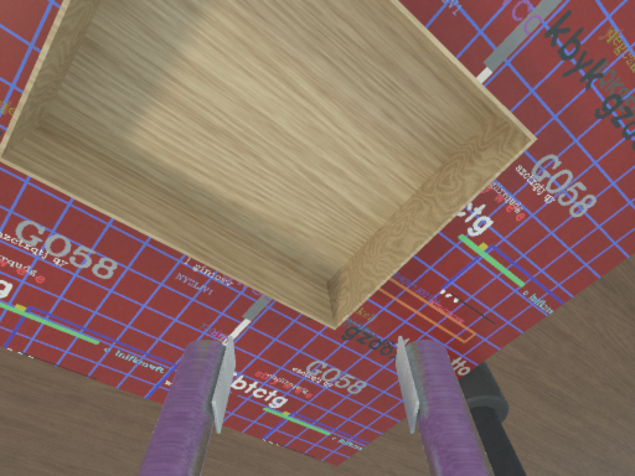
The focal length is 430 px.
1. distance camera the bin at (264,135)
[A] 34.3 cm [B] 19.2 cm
[A] 34.3 cm
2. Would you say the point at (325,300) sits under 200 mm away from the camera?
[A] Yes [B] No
[B] No
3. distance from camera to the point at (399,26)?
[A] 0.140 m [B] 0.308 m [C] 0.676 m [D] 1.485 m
[B] 0.308 m
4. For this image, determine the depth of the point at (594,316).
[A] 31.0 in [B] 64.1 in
[B] 64.1 in
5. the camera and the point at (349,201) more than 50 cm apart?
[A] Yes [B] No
[B] No
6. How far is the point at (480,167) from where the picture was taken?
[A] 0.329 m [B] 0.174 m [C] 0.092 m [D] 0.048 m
[A] 0.329 m
